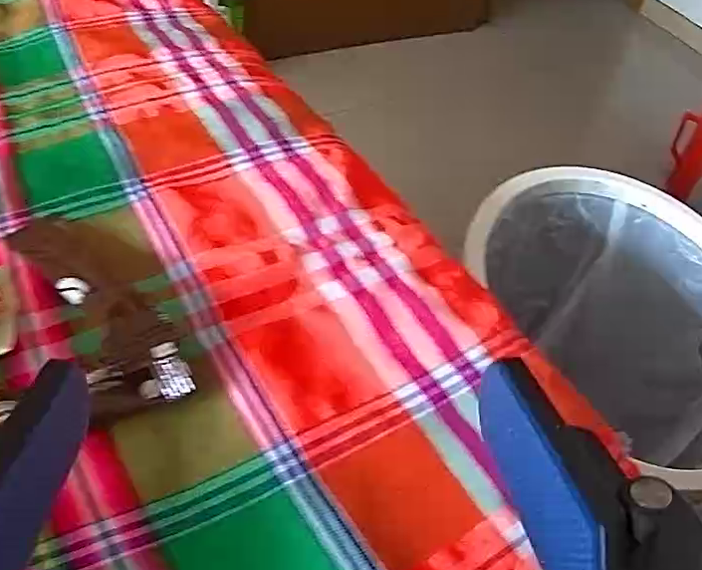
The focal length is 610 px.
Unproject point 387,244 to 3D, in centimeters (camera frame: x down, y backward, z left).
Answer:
(-1.7, -26.4, -1.6)

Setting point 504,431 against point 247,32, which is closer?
point 504,431

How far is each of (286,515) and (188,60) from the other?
0.869ft

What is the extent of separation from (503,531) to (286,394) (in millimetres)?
88

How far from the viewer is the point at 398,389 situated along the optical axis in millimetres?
219

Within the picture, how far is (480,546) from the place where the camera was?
18.4 cm

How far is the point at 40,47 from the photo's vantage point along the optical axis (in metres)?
0.32

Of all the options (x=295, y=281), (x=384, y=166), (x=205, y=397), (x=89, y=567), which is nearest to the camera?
(x=89, y=567)

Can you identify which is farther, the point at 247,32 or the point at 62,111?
the point at 247,32

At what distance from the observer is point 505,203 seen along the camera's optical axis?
1.231 feet

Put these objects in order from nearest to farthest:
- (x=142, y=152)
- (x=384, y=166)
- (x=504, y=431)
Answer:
(x=504, y=431), (x=142, y=152), (x=384, y=166)

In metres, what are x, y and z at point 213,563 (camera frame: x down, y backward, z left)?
(0.083, -0.165, 0.038)

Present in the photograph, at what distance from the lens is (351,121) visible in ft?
4.07

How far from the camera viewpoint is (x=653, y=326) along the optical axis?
17.55 inches

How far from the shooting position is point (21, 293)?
20.8 cm

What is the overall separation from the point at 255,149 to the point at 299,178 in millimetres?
28

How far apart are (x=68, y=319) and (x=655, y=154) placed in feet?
5.14

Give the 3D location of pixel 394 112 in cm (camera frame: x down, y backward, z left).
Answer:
(-37.2, -129.6, -9.9)

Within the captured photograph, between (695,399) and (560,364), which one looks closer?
(695,399)

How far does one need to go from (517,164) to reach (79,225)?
3.773 feet

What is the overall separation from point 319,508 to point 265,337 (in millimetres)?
67

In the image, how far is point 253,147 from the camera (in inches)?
11.37

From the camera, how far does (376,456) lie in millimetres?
199
